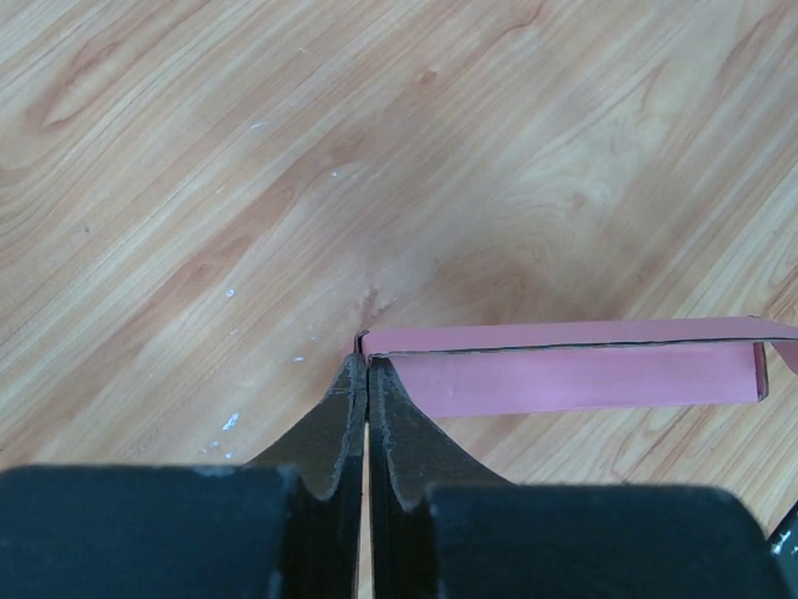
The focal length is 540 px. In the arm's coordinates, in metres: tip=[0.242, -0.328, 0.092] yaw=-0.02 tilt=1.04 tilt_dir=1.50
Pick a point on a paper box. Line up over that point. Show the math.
Paper box: at (582, 374)
Where the gripper would land: (351, 373)
Error right in the image ≈ 0.061 m
Error up in the image ≈ -0.002 m
Image right, in the arm's axes = (cos(yaw), sin(yaw)) = (cos(-0.02), sin(-0.02)) = (1.000, -0.020)
Image up, in the arm's axes = (-sin(yaw), cos(yaw)) = (0.020, 1.000)
Move = error right · image right + error up · image up = 0.061 · (1.000, -0.020) + (-0.002) · (0.020, 1.000) = (0.061, -0.003) m
Target = tip + move = (0.242, -0.328) + (0.061, -0.003) = (0.303, -0.331) m
Length of the move = √(0.061² + (-0.003)²) = 0.061 m
Lined up already (within 0.02 m)? 0.061 ≥ 0.02, so no
